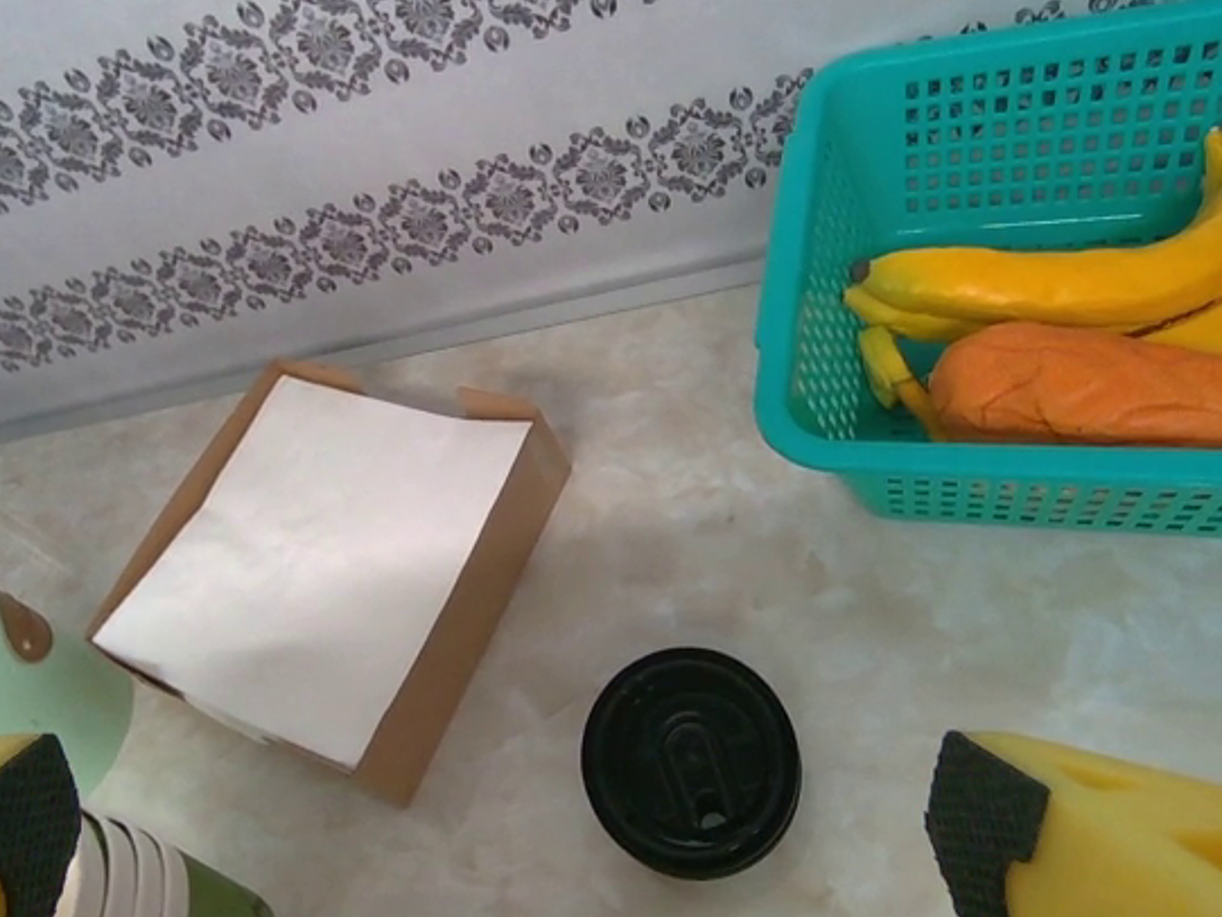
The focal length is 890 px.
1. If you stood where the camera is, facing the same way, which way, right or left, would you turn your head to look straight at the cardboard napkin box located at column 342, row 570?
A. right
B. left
B.
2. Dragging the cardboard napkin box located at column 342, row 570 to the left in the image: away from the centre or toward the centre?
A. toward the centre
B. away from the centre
B.
